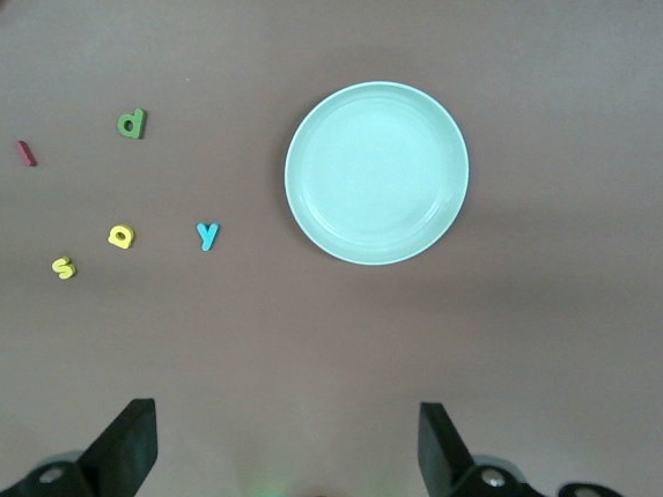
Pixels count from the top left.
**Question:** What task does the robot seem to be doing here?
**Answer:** It may be about to pick up the small letters, perhaps to put them on the plate, though nothing is being held yet.

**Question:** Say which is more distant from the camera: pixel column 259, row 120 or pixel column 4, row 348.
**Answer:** pixel column 4, row 348

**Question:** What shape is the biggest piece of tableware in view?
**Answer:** It is round.

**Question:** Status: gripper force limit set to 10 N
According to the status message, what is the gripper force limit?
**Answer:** The gripper force limit is 10 N.

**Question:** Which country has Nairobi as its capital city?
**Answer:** Kenya

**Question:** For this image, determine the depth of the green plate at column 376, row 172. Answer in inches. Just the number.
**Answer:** 19.9

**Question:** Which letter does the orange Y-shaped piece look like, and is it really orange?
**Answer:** A Y, but it's blue.

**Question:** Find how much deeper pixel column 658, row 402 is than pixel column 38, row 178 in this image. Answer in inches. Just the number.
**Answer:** 4.7

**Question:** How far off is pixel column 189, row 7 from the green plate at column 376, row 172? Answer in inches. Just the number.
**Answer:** 10.2

